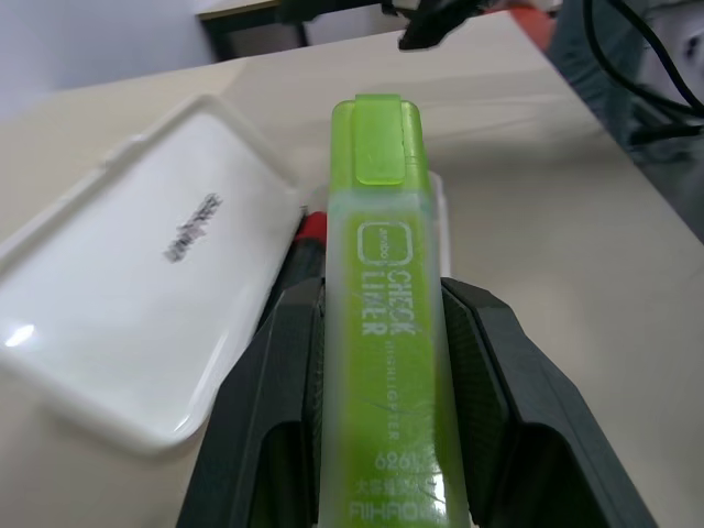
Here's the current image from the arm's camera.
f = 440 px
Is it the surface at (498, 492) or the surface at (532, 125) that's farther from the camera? the surface at (532, 125)
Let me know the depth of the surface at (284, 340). Its depth is about 0.068 meters.
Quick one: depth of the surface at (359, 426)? It's 0.071 meters away.
